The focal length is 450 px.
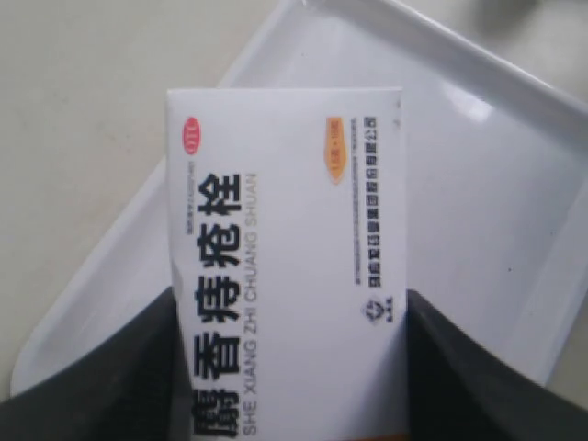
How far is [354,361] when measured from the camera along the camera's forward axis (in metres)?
0.081

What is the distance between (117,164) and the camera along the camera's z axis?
0.714 ft

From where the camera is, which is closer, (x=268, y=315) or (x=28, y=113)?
(x=268, y=315)

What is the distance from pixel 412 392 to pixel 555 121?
0.626 feet

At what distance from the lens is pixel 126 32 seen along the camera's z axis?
0.770ft

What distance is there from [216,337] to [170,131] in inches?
1.74

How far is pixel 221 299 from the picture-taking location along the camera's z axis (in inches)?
3.71

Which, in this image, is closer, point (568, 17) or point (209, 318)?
point (209, 318)

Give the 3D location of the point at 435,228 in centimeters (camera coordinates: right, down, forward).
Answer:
(6.8, 1.3, 21.5)

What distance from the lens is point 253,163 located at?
0.096 metres

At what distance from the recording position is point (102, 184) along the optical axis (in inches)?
8.51

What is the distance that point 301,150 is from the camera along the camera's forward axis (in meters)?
0.096

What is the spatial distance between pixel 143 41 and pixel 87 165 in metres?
0.070

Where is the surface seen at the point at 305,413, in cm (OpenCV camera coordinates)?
(0.2, 3.7, 7.9)

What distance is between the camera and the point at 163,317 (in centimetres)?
9.1

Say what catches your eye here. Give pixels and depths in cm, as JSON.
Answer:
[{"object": "medicine box", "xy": [285, 248], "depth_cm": 9.5}]

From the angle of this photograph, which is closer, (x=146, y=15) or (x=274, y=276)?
(x=274, y=276)

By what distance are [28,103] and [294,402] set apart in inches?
8.34
